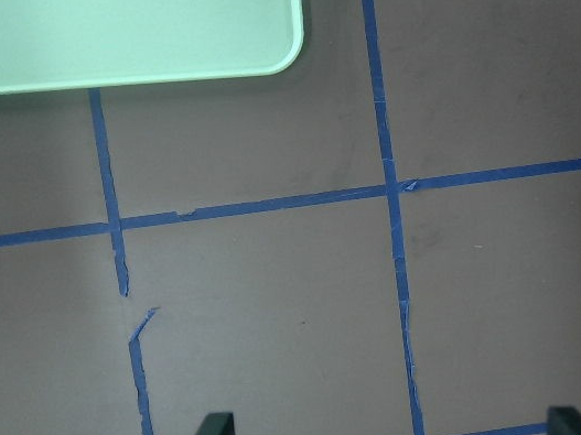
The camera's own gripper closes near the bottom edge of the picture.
Is the rectangular mint-green tray at column 72, row 29 still farther away than 20 inches along the line the tool tip is pointing? Answer yes or no. No.
Which way should the end effector shift to line up with the rectangular mint-green tray at column 72, row 29, left or right? Left.
